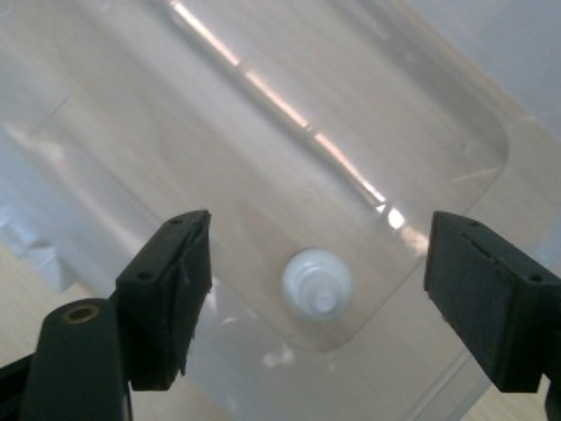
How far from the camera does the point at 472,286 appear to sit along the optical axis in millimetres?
83

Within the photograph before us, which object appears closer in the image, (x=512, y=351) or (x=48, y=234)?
(x=512, y=351)

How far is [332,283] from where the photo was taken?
21.4 cm

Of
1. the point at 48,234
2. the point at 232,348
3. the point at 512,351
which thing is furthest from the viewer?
the point at 232,348

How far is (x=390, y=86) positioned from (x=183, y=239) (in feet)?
0.582

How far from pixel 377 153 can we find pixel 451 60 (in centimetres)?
7.0

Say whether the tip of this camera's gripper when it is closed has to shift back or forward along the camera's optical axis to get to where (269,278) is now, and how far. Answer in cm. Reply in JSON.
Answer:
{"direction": "forward", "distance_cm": 10.3}

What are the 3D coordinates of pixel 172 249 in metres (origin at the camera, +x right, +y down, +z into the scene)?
(-0.023, 0.008, 0.080)

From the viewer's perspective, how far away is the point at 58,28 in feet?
0.731

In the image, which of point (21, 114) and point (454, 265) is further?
point (21, 114)

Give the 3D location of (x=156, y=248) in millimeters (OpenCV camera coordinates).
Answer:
(-26, 8, 81)

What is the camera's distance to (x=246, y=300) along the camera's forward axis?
215 millimetres

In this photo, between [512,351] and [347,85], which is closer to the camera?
[512,351]

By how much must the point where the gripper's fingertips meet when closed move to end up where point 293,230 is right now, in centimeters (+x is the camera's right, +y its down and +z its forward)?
(-0.2, 0.5, 10.4)

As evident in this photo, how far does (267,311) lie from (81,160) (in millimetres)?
137

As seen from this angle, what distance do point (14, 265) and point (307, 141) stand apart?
182mm

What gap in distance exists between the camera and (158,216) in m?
0.218

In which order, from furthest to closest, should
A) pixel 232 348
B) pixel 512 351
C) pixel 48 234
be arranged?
1. pixel 232 348
2. pixel 48 234
3. pixel 512 351

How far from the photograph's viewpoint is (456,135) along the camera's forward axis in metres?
0.218

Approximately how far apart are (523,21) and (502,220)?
0.117m

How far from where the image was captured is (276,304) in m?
0.215

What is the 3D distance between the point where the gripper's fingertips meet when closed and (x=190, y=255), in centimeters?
4.0

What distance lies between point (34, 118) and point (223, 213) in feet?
0.406

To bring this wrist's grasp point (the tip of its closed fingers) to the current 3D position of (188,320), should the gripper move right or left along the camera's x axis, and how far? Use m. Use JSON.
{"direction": "left", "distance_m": 0.030}

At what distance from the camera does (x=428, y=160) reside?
21.8cm

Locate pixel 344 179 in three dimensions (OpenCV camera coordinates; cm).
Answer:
(3.7, -1.8, 21.8)

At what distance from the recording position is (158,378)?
72 mm
